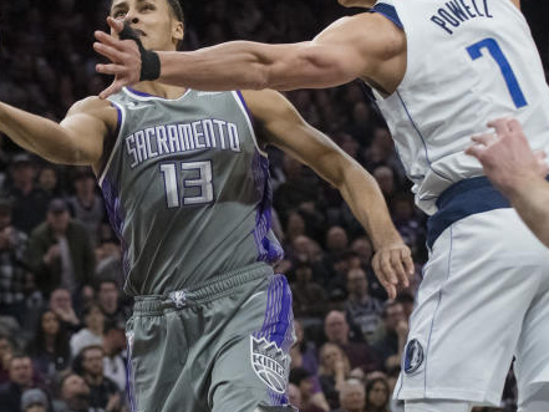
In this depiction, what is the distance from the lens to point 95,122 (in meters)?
6.42

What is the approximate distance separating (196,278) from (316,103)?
15672 mm

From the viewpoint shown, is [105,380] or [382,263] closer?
[382,263]

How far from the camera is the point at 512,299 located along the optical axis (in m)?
5.54

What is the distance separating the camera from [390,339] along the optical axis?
16145 millimetres

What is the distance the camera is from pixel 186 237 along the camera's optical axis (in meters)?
6.42

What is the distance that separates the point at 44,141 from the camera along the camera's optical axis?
6.02 meters

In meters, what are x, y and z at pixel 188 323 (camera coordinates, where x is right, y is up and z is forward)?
(-0.35, -0.48, 6.34)

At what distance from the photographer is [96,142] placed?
20.9ft

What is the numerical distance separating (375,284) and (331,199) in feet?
6.67

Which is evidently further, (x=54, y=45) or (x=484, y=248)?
(x=54, y=45)

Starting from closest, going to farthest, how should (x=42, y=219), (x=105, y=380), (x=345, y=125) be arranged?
(x=105, y=380), (x=42, y=219), (x=345, y=125)

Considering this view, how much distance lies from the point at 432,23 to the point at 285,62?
0.74 metres

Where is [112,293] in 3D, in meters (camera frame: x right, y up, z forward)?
(-1.59, -0.86, 15.31)

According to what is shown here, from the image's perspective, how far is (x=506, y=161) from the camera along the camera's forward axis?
4168 mm

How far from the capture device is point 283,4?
2454 cm

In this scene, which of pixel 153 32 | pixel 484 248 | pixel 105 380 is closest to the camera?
pixel 484 248

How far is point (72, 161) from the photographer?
6.21 metres

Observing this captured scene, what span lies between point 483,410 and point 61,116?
785cm

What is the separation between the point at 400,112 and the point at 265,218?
1188mm

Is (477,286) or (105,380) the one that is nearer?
(477,286)

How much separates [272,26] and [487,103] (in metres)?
18.6

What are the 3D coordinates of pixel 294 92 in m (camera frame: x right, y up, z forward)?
(0.28, 1.60, 22.25)
